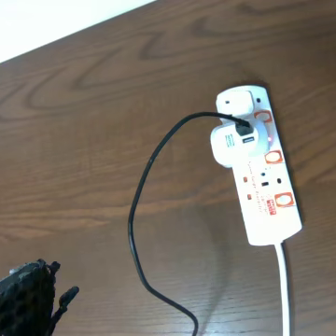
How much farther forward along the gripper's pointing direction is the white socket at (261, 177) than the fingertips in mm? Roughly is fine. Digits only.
264

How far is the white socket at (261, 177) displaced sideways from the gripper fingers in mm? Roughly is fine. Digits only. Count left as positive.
-83

